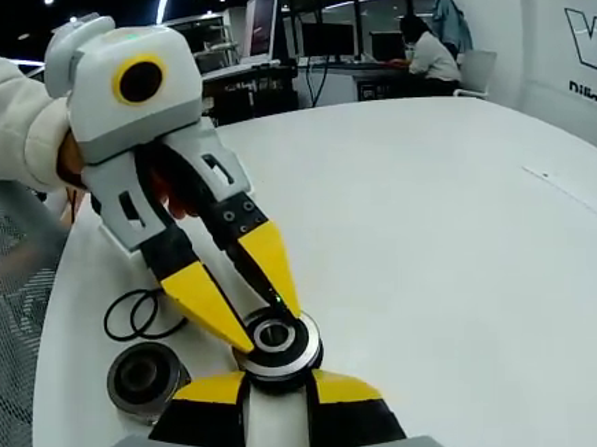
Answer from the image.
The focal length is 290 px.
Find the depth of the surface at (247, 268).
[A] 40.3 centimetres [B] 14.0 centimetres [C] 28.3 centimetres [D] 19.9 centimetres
B
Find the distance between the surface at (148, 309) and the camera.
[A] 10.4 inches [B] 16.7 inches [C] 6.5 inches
C
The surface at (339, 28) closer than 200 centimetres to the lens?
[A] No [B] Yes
A
